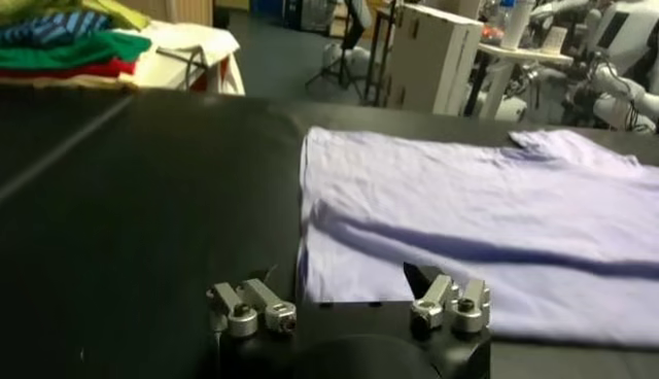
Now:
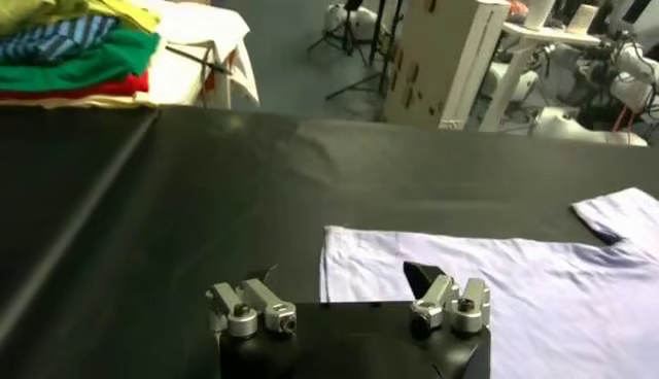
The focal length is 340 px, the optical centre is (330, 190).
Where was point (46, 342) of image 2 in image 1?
out of view
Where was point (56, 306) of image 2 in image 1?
out of view
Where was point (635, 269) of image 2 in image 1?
out of view
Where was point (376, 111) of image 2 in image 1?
hidden
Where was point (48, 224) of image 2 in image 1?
out of view
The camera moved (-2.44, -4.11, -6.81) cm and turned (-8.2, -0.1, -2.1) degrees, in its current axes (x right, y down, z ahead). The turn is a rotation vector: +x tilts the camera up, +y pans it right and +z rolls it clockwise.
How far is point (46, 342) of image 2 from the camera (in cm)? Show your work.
In image 1: out of view, so can't triangulate
Estimated depth ≈ 24.5 cm
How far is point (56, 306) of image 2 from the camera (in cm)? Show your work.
In image 1: out of view, so can't triangulate
Estimated depth ≈ 26.4 cm
